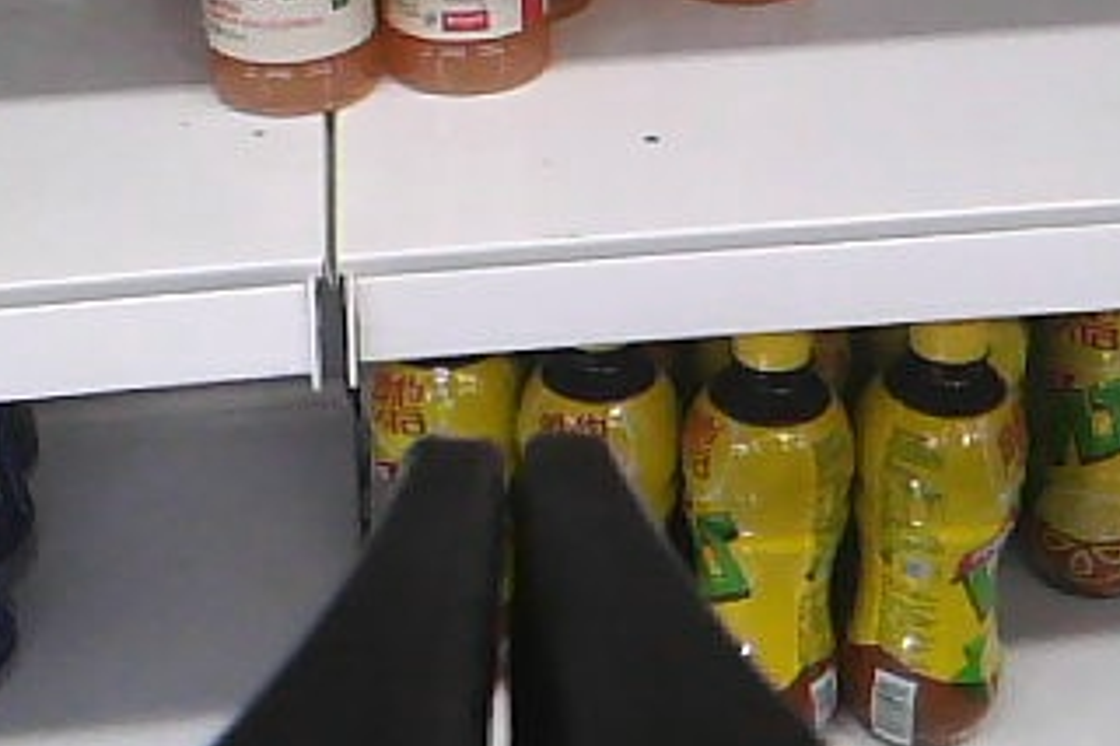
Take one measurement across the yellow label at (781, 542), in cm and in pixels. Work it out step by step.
True size ≈ 5.6 cm
Opposite edges: (696, 538), (835, 546)
Size in the image = sqrt((835 - 696)^2 + (546 - 538)^2) = 139 px
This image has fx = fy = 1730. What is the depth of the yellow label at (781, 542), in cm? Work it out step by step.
Depth = focal length * true size / size in the image = 1730 * 5.6 / 139 = 69.7 cm
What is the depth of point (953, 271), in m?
0.550
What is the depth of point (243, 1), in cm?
61.1
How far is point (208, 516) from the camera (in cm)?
89.1
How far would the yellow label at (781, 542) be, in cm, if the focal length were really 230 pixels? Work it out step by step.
Depth = focal length * true size / size in the image = 230 * 5.6 / 139 = 9.3 cm
